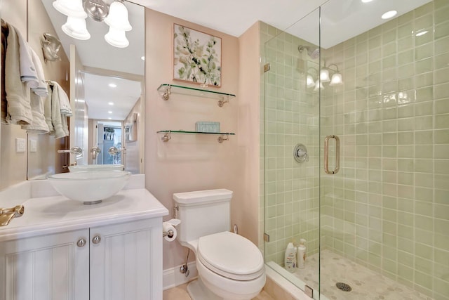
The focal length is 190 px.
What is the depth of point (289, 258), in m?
1.721
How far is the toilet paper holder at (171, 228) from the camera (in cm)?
115.5
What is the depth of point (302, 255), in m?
1.754
